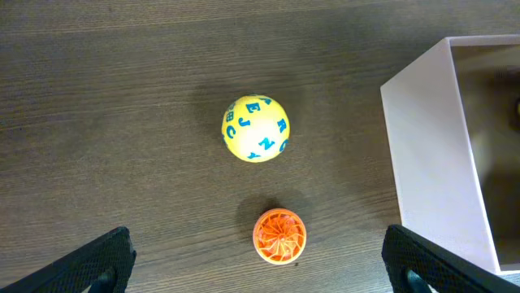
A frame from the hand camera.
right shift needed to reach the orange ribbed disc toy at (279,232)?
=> Yes
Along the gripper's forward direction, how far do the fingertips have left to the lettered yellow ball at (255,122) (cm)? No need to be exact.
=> Around 15 centimetres to go.
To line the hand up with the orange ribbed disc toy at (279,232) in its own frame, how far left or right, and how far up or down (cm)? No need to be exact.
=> Shift 2 centimetres right and 11 centimetres down.
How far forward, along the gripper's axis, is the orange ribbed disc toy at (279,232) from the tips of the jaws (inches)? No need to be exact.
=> 5 inches more.
